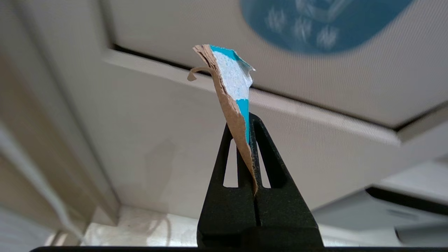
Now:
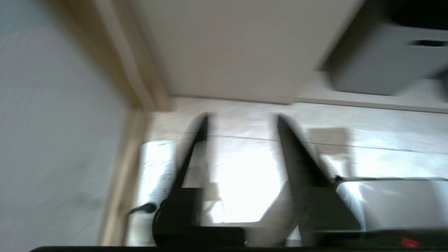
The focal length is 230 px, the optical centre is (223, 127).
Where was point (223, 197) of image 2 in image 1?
out of view
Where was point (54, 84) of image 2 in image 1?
out of view
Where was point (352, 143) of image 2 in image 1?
out of view
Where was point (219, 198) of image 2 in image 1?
out of view
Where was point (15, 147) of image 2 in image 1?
out of view
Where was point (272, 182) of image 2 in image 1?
out of view
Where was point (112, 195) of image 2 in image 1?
out of view
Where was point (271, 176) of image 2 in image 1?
out of view
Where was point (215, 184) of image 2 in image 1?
out of view
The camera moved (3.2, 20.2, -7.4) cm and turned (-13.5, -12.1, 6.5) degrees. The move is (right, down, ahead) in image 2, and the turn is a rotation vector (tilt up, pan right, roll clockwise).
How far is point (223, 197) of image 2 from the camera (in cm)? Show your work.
Match in image 1: out of view, so can't triangulate
Estimated depth ~ 68.9 cm
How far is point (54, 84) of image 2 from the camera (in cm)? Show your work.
Match in image 1: out of view, so can't triangulate
Estimated depth ~ 36.5 cm
